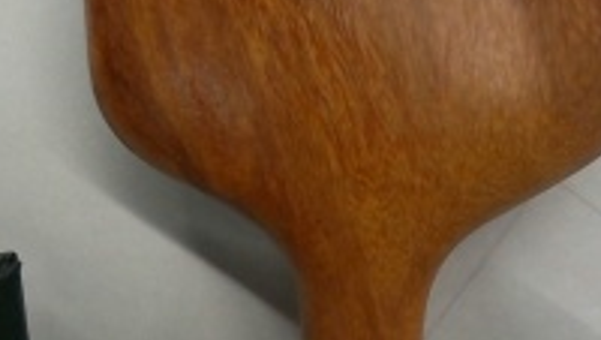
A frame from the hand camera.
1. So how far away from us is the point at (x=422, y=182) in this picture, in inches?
3.4 inches
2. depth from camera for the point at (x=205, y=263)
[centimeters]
12.1 centimeters
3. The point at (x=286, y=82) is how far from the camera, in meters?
0.080 meters
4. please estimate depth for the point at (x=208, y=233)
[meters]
0.122 meters
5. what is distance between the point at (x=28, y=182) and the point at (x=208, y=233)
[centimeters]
3.6 centimeters
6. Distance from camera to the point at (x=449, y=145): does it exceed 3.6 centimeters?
yes
